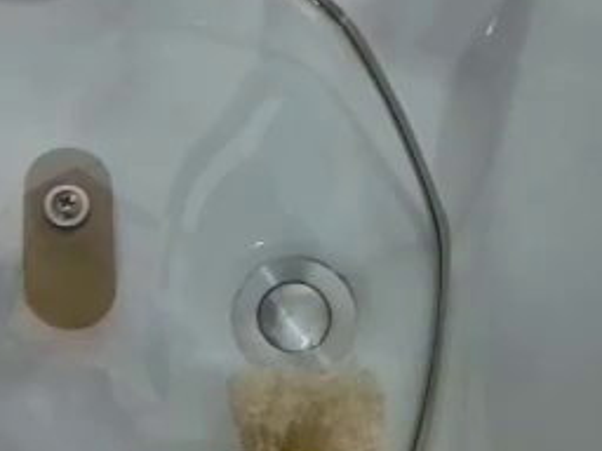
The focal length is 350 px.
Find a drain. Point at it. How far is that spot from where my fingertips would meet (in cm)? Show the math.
Where the fingertips would meet: pixel (255, 445), depth ~ 10.7 cm
Drain: pixel (290, 311), depth ~ 16.8 cm
Ahead = object depth - fingertip depth = 16.8 - 10.7 = 6.1 cm
Right of the fingertips ~ 1.3 cm
Down from the fingertips ~ -3.7 cm
Straight-line distance = sqrt(ahead**2 + right**2 + down**2) = sqrt(6.1**2 + 1.3**2 + (-3.7)**2) = 7.3 cm
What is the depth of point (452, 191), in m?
0.170
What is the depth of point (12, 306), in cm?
15.4
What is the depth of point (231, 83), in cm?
18.7
